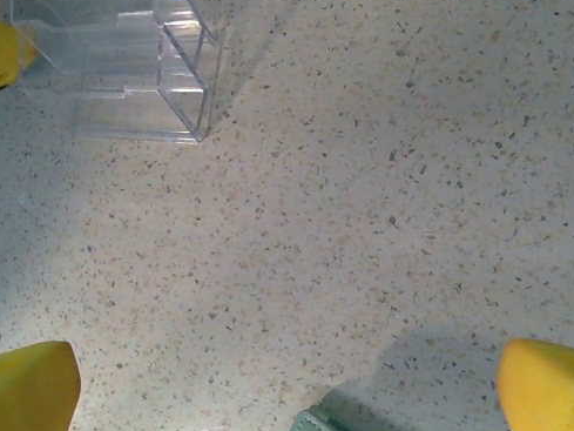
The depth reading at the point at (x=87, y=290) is 11.4 inches.
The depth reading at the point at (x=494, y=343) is 8.0 inches.
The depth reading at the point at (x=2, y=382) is 2.9 inches.
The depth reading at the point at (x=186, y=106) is 10.7 inches.
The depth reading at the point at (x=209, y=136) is 10.4 inches.
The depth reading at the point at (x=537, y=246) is 7.9 inches.
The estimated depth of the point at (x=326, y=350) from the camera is 9.1 inches.
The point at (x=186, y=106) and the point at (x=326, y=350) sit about 6.3 inches from each other.
